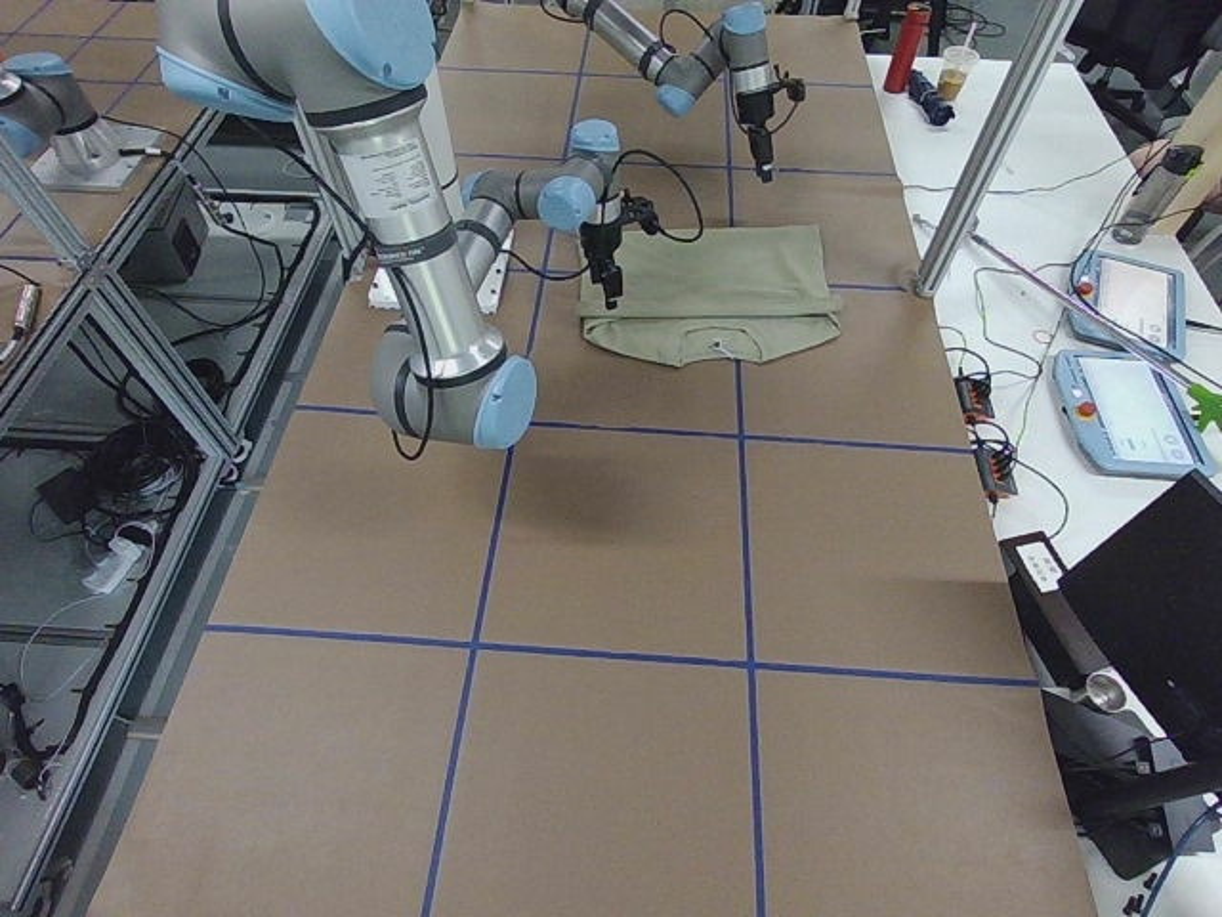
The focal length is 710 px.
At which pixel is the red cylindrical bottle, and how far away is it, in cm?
(911, 33), 194.5 cm
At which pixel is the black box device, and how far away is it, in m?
(174, 245), 2.419 m
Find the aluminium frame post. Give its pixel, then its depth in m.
(1043, 39), 1.025 m
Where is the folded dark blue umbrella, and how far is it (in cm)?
(921, 90), 203.0 cm
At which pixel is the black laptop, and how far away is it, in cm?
(1152, 593), 86.1 cm
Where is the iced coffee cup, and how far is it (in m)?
(957, 63), 2.018 m
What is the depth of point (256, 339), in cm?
232.9
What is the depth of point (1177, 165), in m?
1.55
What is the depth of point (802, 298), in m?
1.41
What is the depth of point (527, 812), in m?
0.90
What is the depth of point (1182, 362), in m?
1.46
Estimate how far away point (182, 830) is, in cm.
88.6
